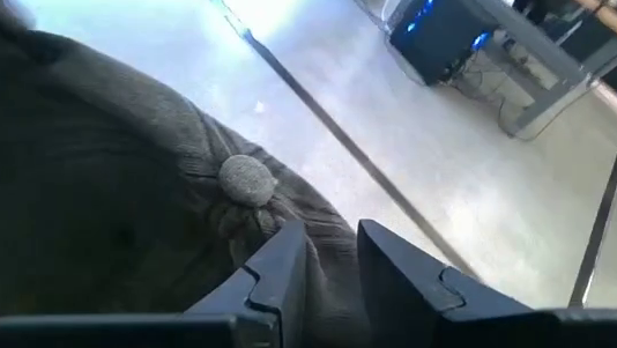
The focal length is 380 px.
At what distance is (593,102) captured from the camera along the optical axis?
3.43m

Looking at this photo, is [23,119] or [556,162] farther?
[556,162]

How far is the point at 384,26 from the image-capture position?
2659 mm

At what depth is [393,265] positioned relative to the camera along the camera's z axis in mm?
78

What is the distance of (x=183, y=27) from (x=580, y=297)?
2.28 m

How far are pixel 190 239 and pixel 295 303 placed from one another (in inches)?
1.94

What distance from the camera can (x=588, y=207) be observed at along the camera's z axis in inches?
89.92

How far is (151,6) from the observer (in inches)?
70.53

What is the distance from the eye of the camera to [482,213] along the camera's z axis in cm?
183.4

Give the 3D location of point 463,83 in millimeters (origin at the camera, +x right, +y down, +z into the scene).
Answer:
(1041, -604, 2518)

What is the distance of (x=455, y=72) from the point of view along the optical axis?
2382 mm

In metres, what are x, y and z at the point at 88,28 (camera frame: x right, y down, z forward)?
(-0.928, -0.613, 1.544)

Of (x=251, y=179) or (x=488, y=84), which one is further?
(x=488, y=84)

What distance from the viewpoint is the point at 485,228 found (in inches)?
70.10

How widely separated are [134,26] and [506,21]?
2.05 m

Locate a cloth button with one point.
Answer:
(246,178)

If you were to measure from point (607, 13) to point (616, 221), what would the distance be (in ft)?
4.07

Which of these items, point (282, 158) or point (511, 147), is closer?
point (282, 158)

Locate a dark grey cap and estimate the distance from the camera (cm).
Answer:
(99, 193), 11.7 cm

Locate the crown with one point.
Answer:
(324, 251)
